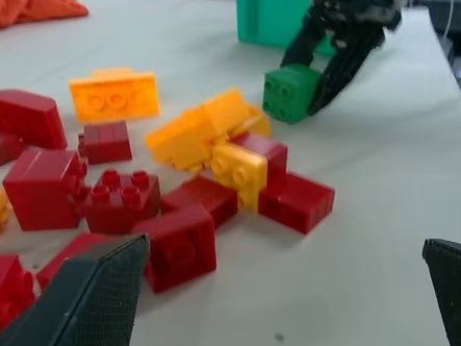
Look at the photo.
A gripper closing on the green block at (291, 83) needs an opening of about 3.8 centimeters.
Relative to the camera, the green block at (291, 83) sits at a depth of 30.7 centimeters.
